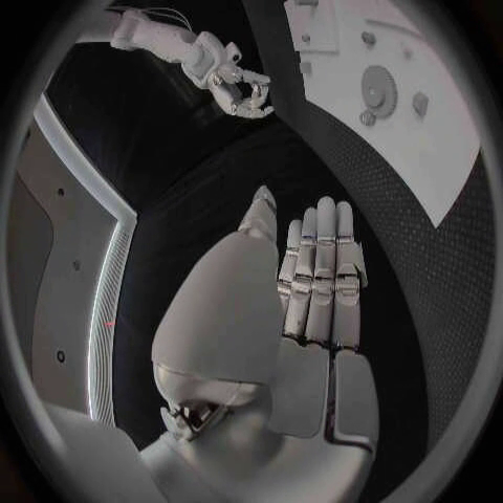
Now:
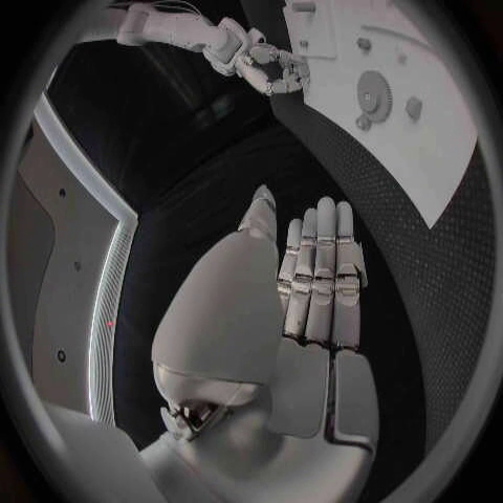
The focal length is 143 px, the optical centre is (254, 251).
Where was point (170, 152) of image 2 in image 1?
[169, 151]
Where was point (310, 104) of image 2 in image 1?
[312, 99]
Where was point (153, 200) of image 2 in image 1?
[153, 199]
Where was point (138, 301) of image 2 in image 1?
[138, 301]
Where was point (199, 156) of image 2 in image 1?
[199, 155]
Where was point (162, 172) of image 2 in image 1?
[162, 171]
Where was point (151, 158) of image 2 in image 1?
[150, 157]
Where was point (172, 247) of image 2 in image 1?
[171, 247]
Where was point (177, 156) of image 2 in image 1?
[176, 155]
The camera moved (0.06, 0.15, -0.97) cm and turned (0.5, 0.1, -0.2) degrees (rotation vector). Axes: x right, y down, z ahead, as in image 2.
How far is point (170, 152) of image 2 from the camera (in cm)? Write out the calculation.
Match in image 1: (169, 151)
Lens distortion: too large to triangulate
Estimated depth ≈ 110.4 cm
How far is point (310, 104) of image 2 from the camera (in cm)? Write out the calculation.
Match in image 1: (312, 99)
Lens distortion: too large to triangulate
Estimated depth ≈ 28.2 cm
